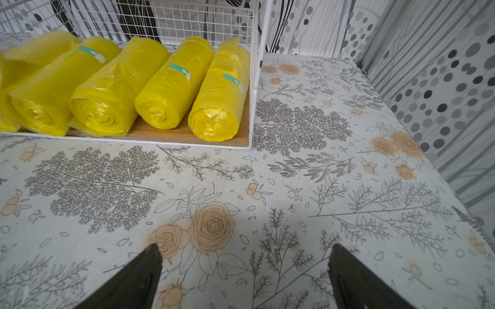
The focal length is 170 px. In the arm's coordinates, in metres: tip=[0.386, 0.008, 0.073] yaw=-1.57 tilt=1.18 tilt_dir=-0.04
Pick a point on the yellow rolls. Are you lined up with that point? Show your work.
Yellow rolls: at (166, 80)
Where the gripper would land, going straight down: (240, 272)
Offset right in the image ≈ -0.085 m
Offset up in the image ≈ 0.149 m
Image right, in the arm's axes = (cos(yaw), sin(yaw)) = (cos(-1.57), sin(-1.57)) = (0.001, -1.000)
Image up, in the arm's axes = (-sin(yaw), cos(yaw)) = (1.000, 0.001)
Move = offset right × image right + offset up × image up = -0.085 × (0.001, -1.000) + 0.149 × (1.000, 0.001) = (0.149, 0.085) m
New position = tip + move = (0.386, 0.008) + (0.149, 0.085) = (0.535, 0.093) m
Distance to move = √(0.149² + 0.085²) = 0.172 m
Lined up (within 0.02 m)? 0.172 ≥ 0.02, so no
